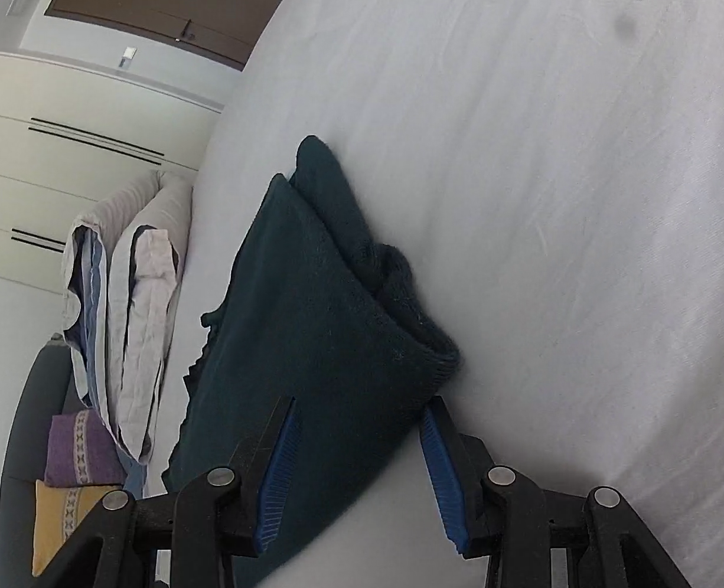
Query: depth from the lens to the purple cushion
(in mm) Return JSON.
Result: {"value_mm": 1113}
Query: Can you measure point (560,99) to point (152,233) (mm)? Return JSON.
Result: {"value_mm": 779}
